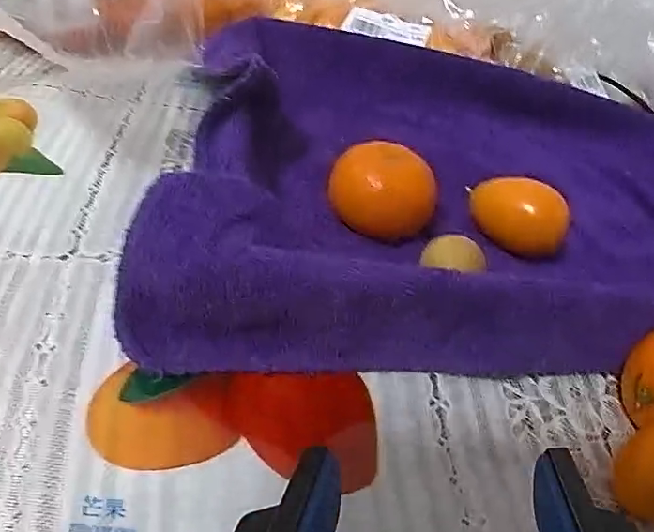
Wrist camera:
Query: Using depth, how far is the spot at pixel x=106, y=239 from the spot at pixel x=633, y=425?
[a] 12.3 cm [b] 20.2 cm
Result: [b]
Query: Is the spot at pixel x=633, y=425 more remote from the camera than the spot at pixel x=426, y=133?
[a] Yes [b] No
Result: [b]
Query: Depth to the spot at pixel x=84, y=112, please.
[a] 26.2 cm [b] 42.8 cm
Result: [a]
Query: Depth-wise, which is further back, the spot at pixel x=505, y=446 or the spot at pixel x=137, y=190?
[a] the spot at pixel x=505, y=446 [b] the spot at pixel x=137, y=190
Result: [b]
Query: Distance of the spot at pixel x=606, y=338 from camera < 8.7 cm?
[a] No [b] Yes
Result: [a]
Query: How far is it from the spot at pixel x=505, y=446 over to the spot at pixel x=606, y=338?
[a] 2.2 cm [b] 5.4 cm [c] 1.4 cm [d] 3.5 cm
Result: [b]
